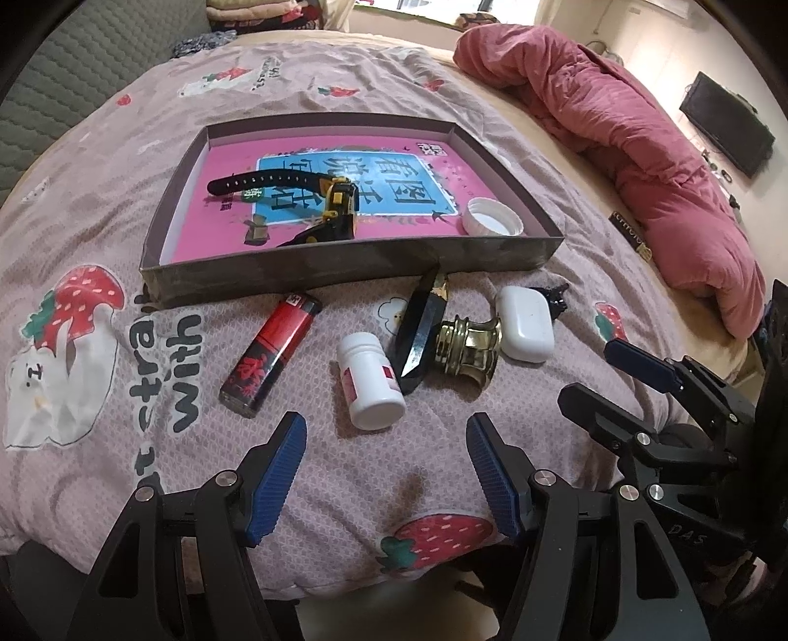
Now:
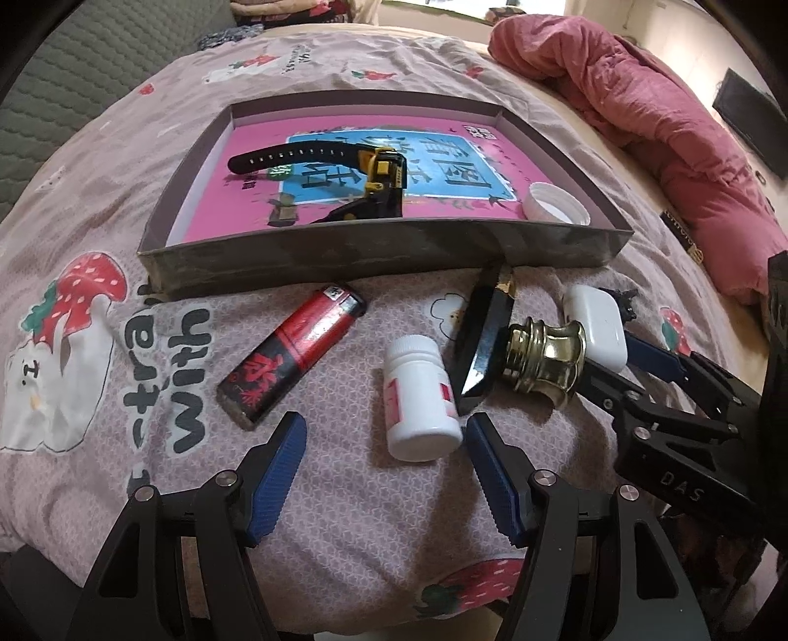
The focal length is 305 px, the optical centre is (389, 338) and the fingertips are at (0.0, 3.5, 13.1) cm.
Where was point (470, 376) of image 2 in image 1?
[407, 363]
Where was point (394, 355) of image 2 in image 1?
[347, 348]
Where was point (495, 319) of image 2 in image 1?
[429, 317]
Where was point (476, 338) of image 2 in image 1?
[412, 333]
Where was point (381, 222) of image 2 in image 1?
[335, 243]
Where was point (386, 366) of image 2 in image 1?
[341, 356]
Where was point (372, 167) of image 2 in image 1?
[328, 197]
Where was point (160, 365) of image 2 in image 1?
[160, 362]
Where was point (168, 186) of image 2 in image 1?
[158, 208]
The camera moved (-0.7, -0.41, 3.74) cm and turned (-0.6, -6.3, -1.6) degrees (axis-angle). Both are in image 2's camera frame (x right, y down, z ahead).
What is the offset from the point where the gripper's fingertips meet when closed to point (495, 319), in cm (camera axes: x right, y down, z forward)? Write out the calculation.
Same point in image 1: (429, 317)
Lens distortion: too large to triangulate
Depth by eye: about 13.8 cm
Right of the camera: about 5.0 cm
Down from the camera: about -0.9 cm
Offset = (right, down, depth) - fingertips = (5.0, -0.9, 13.8) - (0.0, 3.5, 13.1) = (5.0, -4.4, 0.7) cm
Is that point where the fingertips would close? no
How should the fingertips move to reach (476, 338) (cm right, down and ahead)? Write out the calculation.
Same point in image 1: (412, 333)
Lens distortion: small
With the camera's turn undone = (412, 333) rotated by (0.6, 6.3, 1.6) degrees = (446, 331)
Shift in x = 446 - 476 = -30 px
Pixels from centre = 446 - 389 = 57 px
Depth = (focal length * move right - pixels from centre * move ahead) / shift = (305 * (-0.7) - 57 * 3.74) / (-30) = (-213.5 - 213.18) / (-30) = -426.68 / (-30) = 14.2 cm
Right of the camera = (x - centre x) * depth / focal length = (476 - 389) * 14.2 / 305 = 4.1 cm
Down from the camera = (y - centre y) * depth / focal length = (338 - 338) * 14.2 / 305 = 0.0 cm
Offset = (right, down, depth) - fingertips = (4.1, 0.0, 14.2) - (0.0, 3.5, 13.1) = (4.1, -3.5, 1.1) cm
Is that point where the fingertips would close? no
